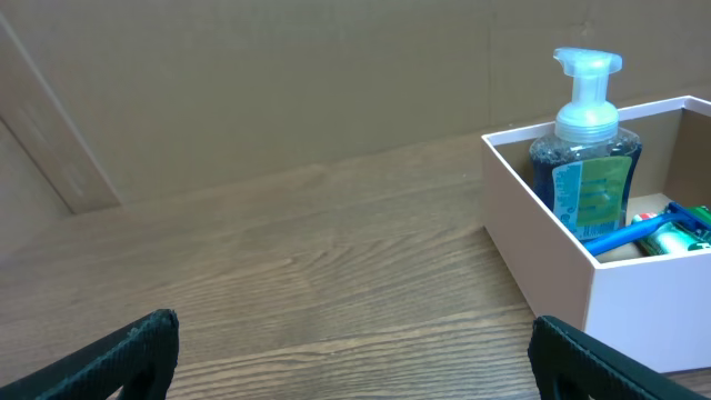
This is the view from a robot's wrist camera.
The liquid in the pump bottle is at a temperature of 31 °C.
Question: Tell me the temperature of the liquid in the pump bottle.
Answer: The liquid in the pump bottle is at 31 °C.

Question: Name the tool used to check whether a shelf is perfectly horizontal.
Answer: A spirit level

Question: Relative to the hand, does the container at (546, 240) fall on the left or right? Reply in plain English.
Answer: Aligning the TCP with the container at (546, 240) requires a shift to the right.

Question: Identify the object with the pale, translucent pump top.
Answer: It is a soap dispenser bottle holding dark blue liquid.

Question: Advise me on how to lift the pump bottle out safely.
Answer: Grip it around the body, lift it straight up until it clears the sides around it, and avoid pressing down on the pump.

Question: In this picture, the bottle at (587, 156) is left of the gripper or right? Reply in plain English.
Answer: From the hand's current position, the bottle at (587, 156) is to the right.

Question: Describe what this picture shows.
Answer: An open white box holding a soap pump bottle, a blue-handled item and other small things sits on the right of a wood-grain surface, with two dark gripper fingers at the bottom edge.

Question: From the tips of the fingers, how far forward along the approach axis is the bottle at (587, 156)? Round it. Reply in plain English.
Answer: Along where the gripper points, the separation between its tips and the bottle at (587, 156) is 19cm.

